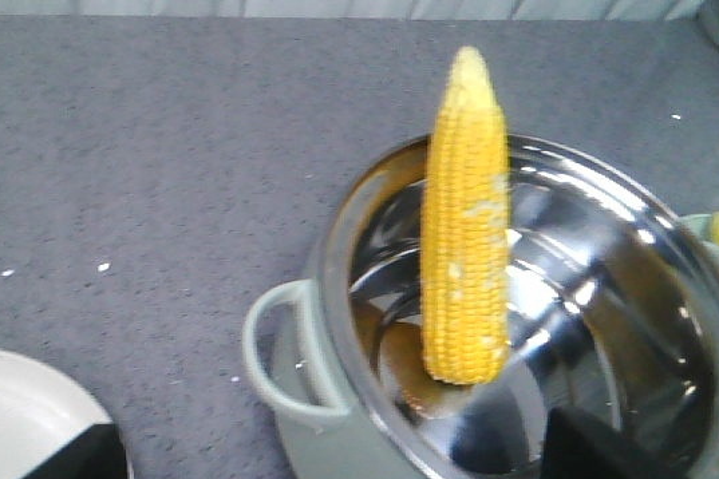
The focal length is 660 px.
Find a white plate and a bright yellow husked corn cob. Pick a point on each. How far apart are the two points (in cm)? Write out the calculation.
White plate: pixel (2, 408), depth ≈ 36.6 cm
Bright yellow husked corn cob: pixel (465, 204), depth ≈ 35.0 cm
Difference in the image plane ≈ 27.5 cm
Depth difference = 36.6 - 35.0 = 1.6 cm
Straight-line distance = √(difference in the image plane² + depth difference²) = √(27.5² + 1.6²) = 27.5 cm
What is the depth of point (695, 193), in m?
0.636
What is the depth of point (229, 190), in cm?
49.8
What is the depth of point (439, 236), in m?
0.358
